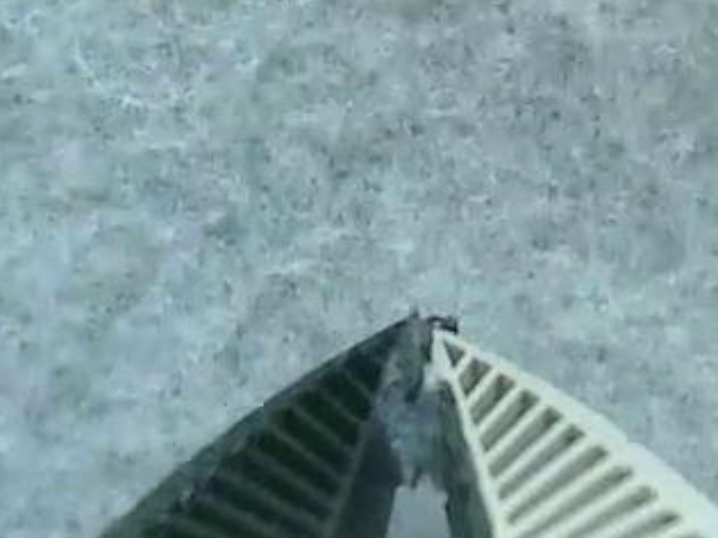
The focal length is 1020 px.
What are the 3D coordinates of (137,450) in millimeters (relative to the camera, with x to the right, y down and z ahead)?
(-28, 23, 139)

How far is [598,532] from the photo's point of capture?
0.092 meters

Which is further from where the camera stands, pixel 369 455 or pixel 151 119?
pixel 151 119

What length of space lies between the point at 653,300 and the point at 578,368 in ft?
0.044

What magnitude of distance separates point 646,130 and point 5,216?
0.086m

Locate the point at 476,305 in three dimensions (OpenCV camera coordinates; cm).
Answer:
(1.6, 0.5, 13.7)

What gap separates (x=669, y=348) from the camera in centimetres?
13.4

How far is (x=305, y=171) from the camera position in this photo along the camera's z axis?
139mm

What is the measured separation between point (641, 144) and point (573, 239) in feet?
0.053

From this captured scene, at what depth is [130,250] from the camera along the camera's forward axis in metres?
0.140

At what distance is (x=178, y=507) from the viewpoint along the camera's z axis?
3.89 inches

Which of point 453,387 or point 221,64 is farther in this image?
point 221,64

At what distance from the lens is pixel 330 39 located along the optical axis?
14.0 cm

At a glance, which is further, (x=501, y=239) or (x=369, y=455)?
(x=501, y=239)

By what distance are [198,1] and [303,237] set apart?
36 millimetres

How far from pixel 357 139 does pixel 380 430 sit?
0.043 meters

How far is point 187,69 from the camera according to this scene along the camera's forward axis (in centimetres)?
14.1

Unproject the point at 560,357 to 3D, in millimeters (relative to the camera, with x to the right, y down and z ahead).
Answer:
(27, 12, 135)

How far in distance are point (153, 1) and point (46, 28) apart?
0.048 ft

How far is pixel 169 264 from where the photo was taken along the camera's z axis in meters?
0.140

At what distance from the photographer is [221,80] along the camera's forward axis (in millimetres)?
140
